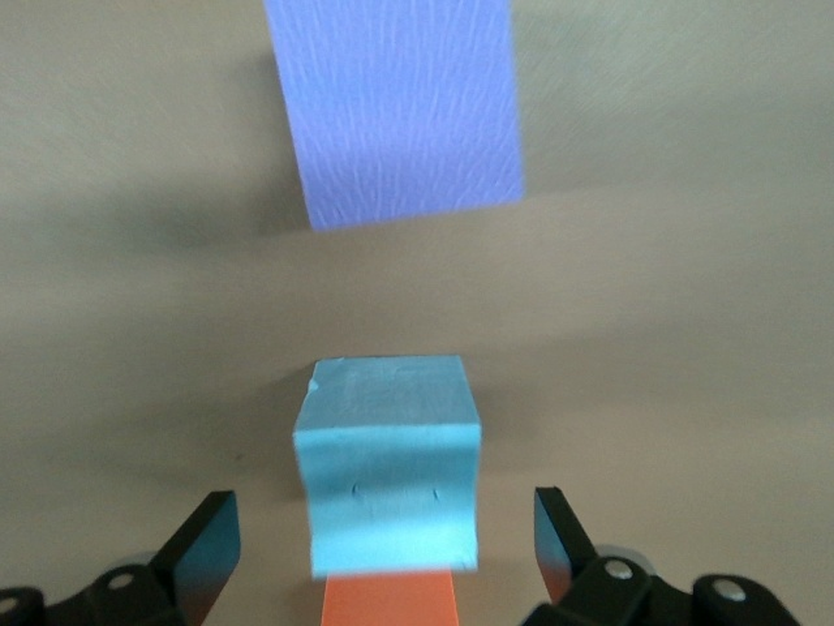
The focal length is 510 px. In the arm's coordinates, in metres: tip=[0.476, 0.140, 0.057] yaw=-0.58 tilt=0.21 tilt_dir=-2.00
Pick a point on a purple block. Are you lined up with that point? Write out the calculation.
Purple block: pixel (398, 110)
Spot straight below the gripper: (387, 498)
Offset right in the picture ≈ 0.006 m
Offset up in the picture ≈ 0.116 m
Picture right, in the arm's axes = (cos(yaw), sin(yaw)) = (cos(-0.58), sin(-0.58)) = (0.836, -0.548)
Picture up, in the arm's axes = (-sin(yaw), cos(yaw)) = (0.548, 0.836)
Move = offset right · picture right + offset up · picture up = 0.006 · (0.836, -0.548) + 0.116 · (0.548, 0.836) = (0.069, 0.094) m
Target = tip + move = (0.476, 0.140) + (0.069, 0.094) = (0.545, 0.234) m
Distance to move = √(0.069² + 0.094²) = 0.117 m
Lined up (within 0.02 m)? 0.117 ≥ 0.02, so no
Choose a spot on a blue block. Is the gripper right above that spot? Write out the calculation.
Blue block: pixel (388, 462)
Spot straight below the gripper: (387, 498)
Offset right in the picture ≈ 0.002 m
Offset up in the picture ≈ 0.016 m
Picture right, in the arm's axes = (cos(yaw), sin(yaw)) = (cos(-0.58), sin(-0.58)) = (0.836, -0.548)
Picture up, in the arm's axes = (-sin(yaw), cos(yaw)) = (0.548, 0.836)
Move = offset right · picture right + offset up · picture up = 0.002 · (0.836, -0.548) + 0.016 · (0.548, 0.836) = (0.010, 0.012) m
Target = tip + move = (0.476, 0.140) + (0.010, 0.012) = (0.486, 0.152) m
Distance to move = √(0.010² + 0.012²) = 0.016 m
Lined up (within 0.02 m)? 0.016 < 0.02, so yes
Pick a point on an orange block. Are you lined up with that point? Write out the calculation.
Orange block: pixel (388, 604)
Spot straight below the gripper: (387, 498)
Offset right in the picture ≈ -0.003 m
Offset up in the picture ≈ -0.093 m
Picture right, in the arm's axes = (cos(yaw), sin(yaw)) = (cos(-0.58), sin(-0.58)) = (0.836, -0.548)
Picture up, in the arm's axes = (-sin(yaw), cos(yaw)) = (0.548, 0.836)
Move = offset right · picture right + offset up · picture up = -0.003 · (0.836, -0.548) + (-0.093) · (0.548, 0.836) = (-0.053, -0.076) m
Target = tip + move = (0.476, 0.140) + (-0.053, -0.076) = (0.423, 0.064) m
Distance to move = √((-0.053)² + (-0.076)²) = 0.093 m
Lined up (within 0.02 m)? 0.093 ≥ 0.02, so no
